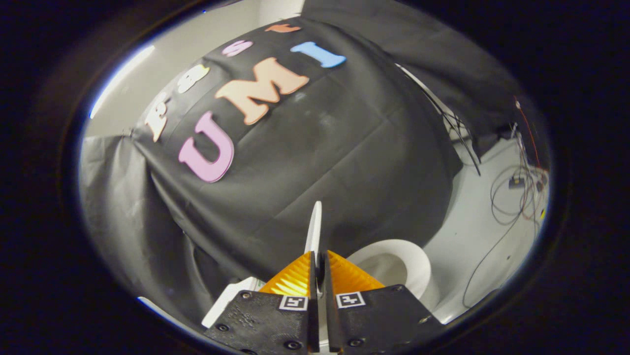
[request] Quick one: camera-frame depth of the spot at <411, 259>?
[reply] The camera is 24.1 cm from the spot at <411, 259>.
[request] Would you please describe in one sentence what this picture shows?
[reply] A fisheye view shows a gripper with orange fingers in front of a black cloth with colourful letters on it, with a round white object and some loose cables nearby.
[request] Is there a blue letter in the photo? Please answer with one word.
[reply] Yes
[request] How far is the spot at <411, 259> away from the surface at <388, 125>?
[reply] They're about 51.1 cm apart.
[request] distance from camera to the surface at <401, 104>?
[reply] It's 51.6 cm away.
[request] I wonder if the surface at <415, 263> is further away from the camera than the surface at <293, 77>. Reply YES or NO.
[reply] NO
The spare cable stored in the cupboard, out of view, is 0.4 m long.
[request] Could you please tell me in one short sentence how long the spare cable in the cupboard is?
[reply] The spare cable is 0.4 m long.
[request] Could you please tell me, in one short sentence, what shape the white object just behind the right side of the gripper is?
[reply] It is round, like a ring or a bowl.
